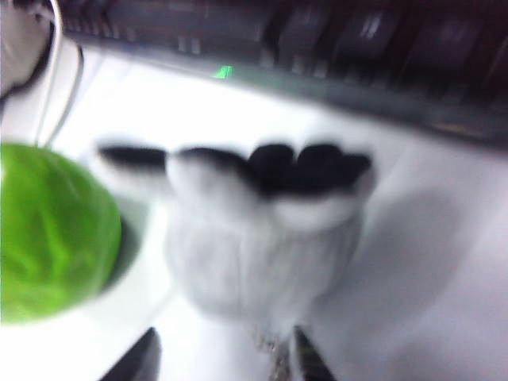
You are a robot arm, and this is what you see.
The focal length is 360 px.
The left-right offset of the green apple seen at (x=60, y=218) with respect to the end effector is 7 centimeters to the left.
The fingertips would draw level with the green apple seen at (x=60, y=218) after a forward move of 5 centimeters.
